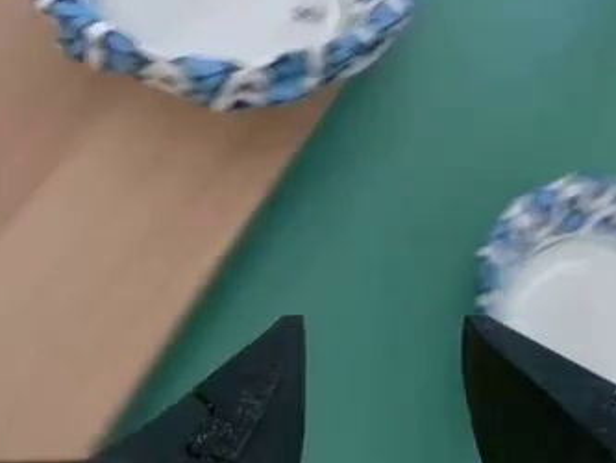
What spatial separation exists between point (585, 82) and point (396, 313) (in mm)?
234

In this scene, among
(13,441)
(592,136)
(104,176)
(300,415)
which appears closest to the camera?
(300,415)

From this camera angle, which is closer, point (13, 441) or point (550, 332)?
point (13, 441)

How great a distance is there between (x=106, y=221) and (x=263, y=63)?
105 mm

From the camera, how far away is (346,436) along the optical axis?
11.51 inches

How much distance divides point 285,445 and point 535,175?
34.2 centimetres

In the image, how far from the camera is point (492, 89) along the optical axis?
16.17 inches

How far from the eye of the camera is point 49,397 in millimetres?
242

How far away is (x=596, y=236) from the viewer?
336 millimetres

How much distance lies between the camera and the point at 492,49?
1.405 feet

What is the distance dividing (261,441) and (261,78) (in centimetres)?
20.8

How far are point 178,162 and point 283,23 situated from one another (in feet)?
0.291

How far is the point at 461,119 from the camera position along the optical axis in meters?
0.397

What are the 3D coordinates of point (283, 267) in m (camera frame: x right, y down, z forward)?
(-0.013, 0.020, 0.333)

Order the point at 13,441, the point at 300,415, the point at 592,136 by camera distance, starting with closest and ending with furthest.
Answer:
the point at 300,415 → the point at 13,441 → the point at 592,136

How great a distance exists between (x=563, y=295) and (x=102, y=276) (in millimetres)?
243

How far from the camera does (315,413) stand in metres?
0.296

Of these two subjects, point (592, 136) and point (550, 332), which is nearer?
point (550, 332)

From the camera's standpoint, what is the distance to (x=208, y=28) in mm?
299

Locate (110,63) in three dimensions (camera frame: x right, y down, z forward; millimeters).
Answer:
(-83, -70, 255)

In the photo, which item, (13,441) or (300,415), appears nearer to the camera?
(300,415)

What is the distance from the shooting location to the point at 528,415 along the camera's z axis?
0.077 metres

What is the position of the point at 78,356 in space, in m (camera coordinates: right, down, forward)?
(-0.095, 0.052, 0.251)
